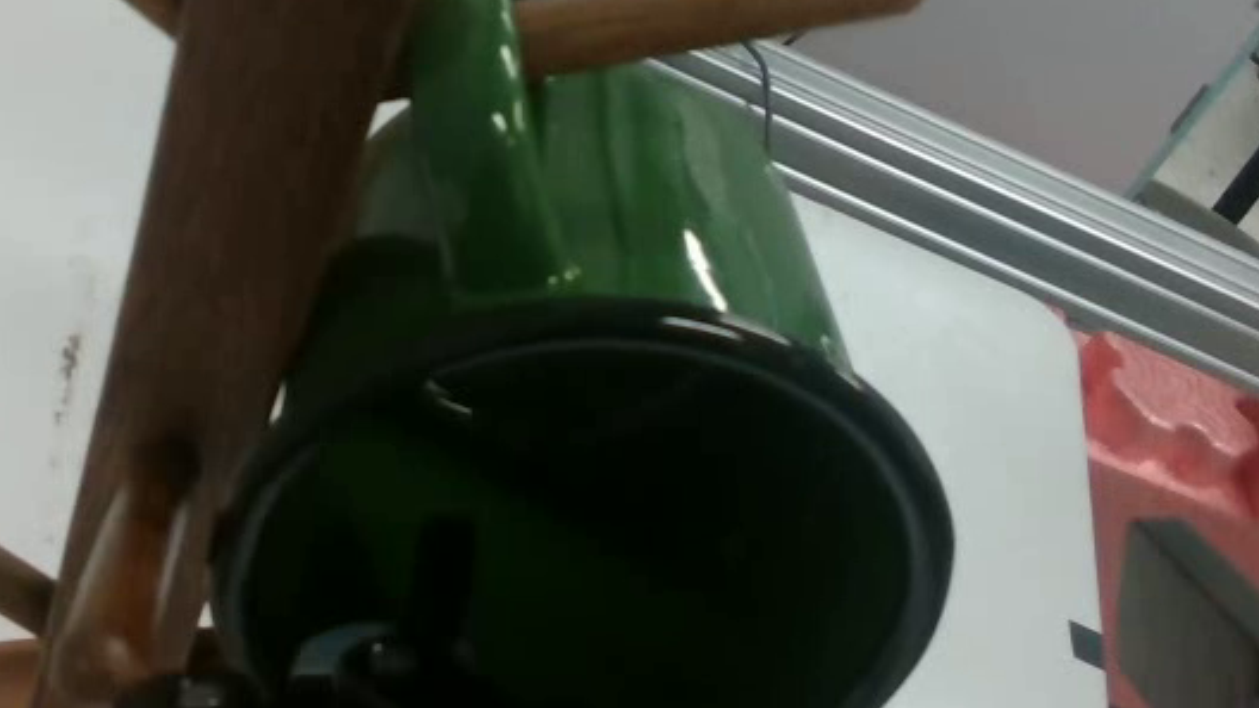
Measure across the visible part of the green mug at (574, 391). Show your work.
Actual span ≈ 8.1 cm
Edge pixels: (319, 297), (950, 530)
Span in pixels = √((950 − 319)² + (530 − 297)²) = 673 px
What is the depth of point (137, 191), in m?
0.542
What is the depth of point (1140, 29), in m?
1.028
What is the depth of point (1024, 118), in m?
1.085
